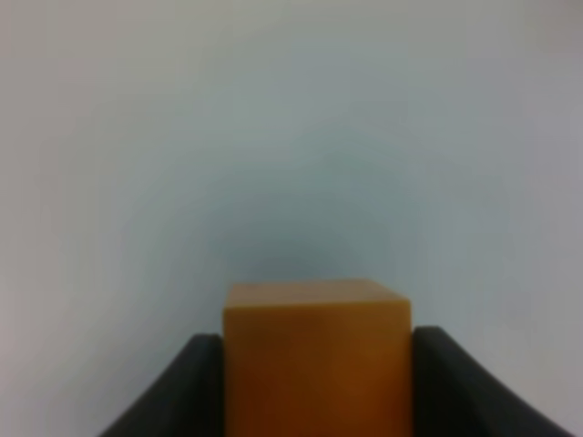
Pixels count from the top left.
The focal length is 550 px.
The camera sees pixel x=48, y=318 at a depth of 9.0 in.
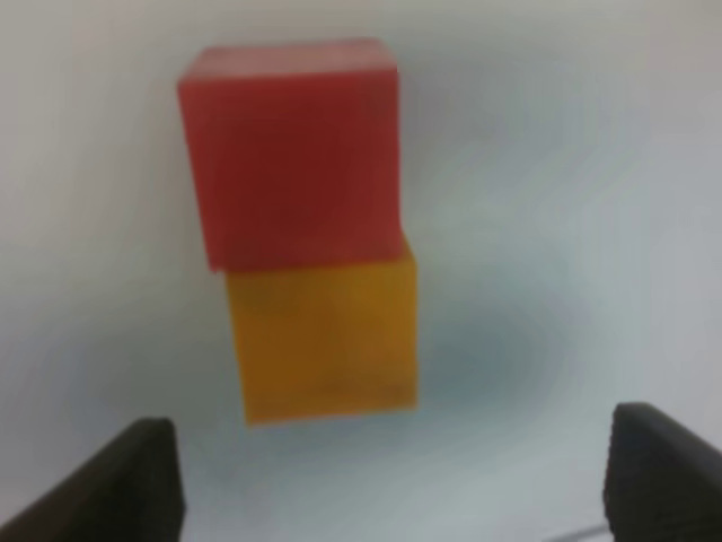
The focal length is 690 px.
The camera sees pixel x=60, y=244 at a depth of 6.8 in.
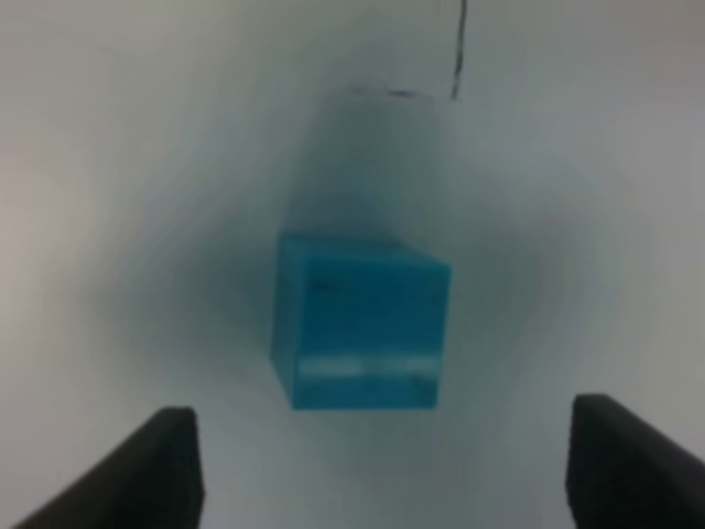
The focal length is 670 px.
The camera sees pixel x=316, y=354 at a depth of 6.6 in.
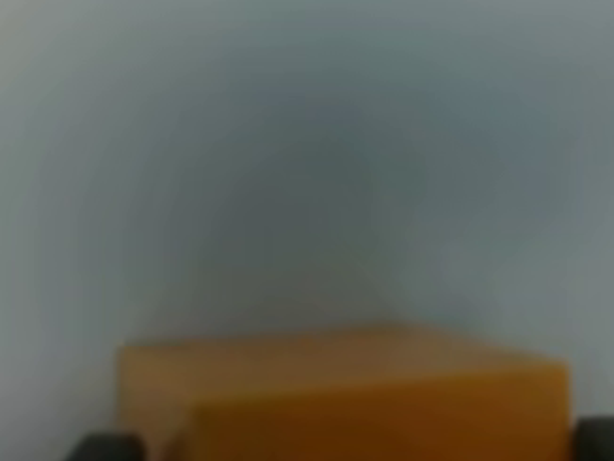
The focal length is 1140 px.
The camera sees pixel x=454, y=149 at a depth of 6.0 in.
